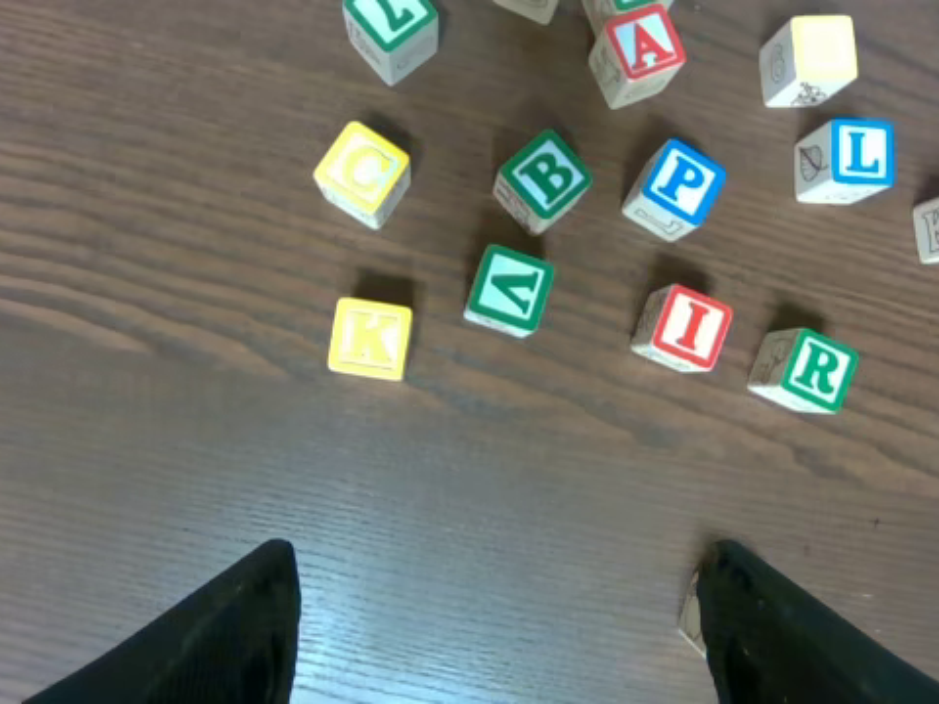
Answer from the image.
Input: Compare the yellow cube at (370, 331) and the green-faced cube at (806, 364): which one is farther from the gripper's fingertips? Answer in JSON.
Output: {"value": "green-faced cube"}
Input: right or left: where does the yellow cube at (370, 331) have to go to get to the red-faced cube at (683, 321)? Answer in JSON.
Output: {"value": "right"}
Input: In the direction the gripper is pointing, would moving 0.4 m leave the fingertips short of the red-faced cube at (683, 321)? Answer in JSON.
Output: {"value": false}
